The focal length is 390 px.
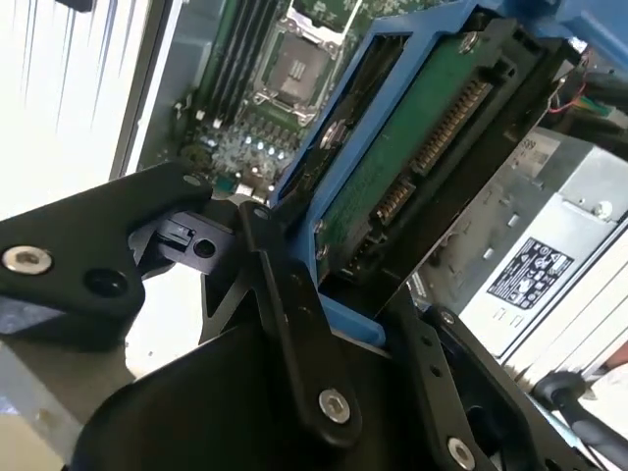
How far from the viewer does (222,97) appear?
443 mm

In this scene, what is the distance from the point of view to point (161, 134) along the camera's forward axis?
0.370 meters

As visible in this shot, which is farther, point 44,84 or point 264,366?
point 44,84

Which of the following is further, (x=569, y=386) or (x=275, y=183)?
(x=569, y=386)

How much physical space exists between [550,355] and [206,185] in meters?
0.656

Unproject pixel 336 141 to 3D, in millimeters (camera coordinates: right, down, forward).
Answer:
(10, -37, 157)

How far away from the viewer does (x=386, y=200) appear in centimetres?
10.8

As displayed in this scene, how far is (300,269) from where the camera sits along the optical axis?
9.7 cm

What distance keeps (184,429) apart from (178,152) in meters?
0.441

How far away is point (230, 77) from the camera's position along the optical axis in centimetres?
43.3

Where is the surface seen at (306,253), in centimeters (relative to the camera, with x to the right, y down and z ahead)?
(-0.2, 0.6, 12.1)

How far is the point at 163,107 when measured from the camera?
34.3 cm

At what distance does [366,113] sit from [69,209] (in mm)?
99

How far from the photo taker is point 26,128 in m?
0.494

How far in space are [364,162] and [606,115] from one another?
0.357m

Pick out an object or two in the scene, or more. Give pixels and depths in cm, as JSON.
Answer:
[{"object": "disk", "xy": [411, 146], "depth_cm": 10.5}]

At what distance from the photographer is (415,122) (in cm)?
10.9

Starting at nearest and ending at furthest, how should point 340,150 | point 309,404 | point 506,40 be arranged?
point 309,404 → point 506,40 → point 340,150
